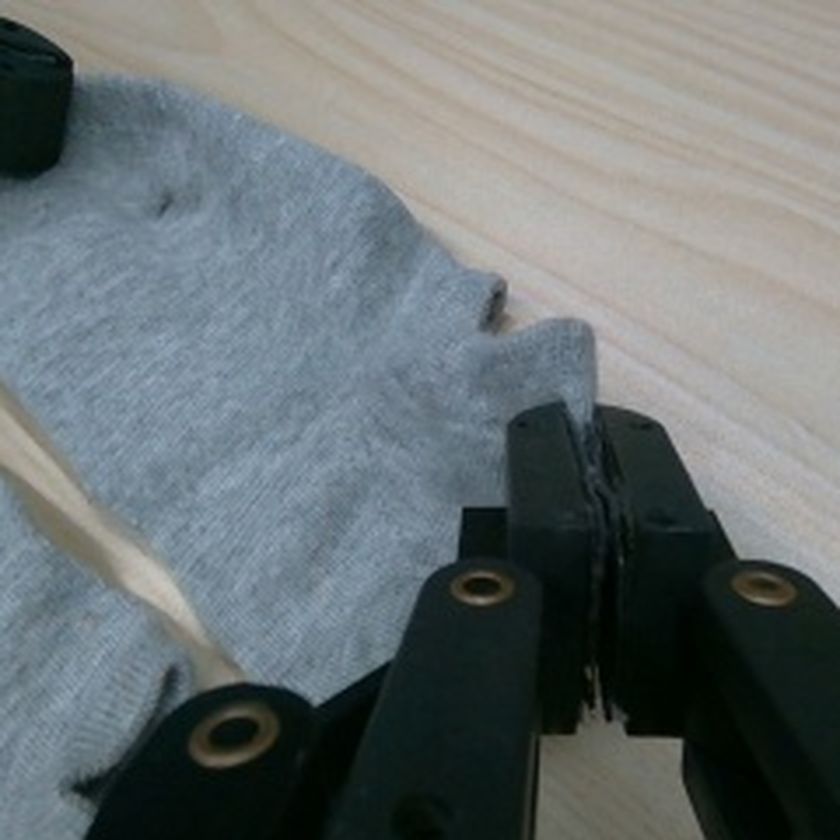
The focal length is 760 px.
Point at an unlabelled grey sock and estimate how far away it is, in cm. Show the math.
Pixel: (229, 323)
Edges: (102, 502), (369, 178)
Size in the image = √((369 - 102)² + (502 - 178)²) = 420 px
Actual size ≈ 8.1 cm
Depth = focal length × actual size / size in the image = 760 × 8.1 / 420 = 14.7 cm
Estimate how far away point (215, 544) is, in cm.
11.7
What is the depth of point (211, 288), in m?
0.162
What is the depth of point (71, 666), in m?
0.120
